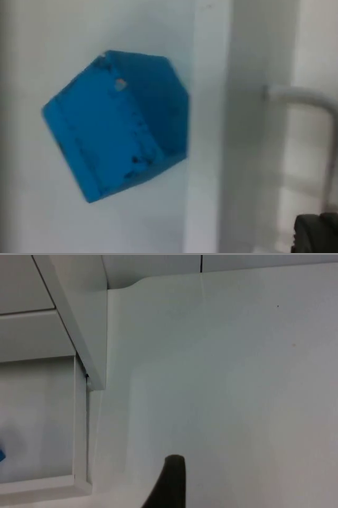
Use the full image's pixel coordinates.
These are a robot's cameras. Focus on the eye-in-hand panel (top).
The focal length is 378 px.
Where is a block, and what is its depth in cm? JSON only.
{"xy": [119, 123], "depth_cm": 15.8}
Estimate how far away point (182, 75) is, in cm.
20.7
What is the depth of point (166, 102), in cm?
17.7
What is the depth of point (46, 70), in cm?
25.8
